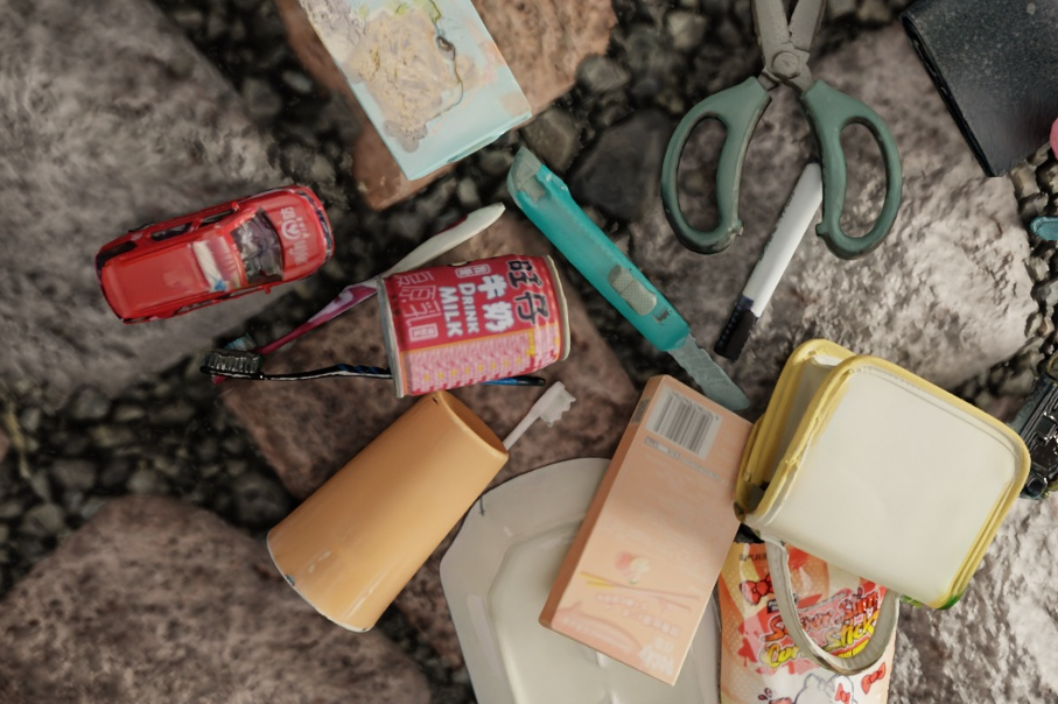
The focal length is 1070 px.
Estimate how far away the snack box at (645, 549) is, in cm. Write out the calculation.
Edges: (719, 406), (604, 655)
Real span across the line of sight ≈ 15.9 cm
Span in the image = √((719 - 604)² + (655 - 406)²) = 274 px
Distance from the camera = focal length × real span / span in the image = 1070 × 15.9 / 274 = 62.1 cm
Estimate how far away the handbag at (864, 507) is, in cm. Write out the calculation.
Edges: (945, 390), (800, 650)
Real span across the line of sight ≈ 17.7 cm
Span in the image = √((945 - 800)² + (650 - 390)²) = 298 px
Distance from the camera = focal length × real span / span in the image = 1070 × 17.7 / 298 = 63.6 cm
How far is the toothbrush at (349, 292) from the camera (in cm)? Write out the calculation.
Edges: (237, 349), (505, 207)
Real span across the line of sight ≈ 16.8 cm
Span in the image = √((505 - 237)² + (349 - 207)²) = 303 px
Distance from the camera = focal length × real span / span in the image = 1070 × 16.8 / 303 = 59.3 cm
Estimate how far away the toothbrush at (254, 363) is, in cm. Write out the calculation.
Edges: (203, 363), (545, 382)
Real span across the line of sight ≈ 19.1 cm
Span in the image = √((545 - 203)² + (382 - 363)²) = 343 px
Distance from the camera = focal length × real span / span in the image = 1070 × 19.1 / 343 = 59.6 cm
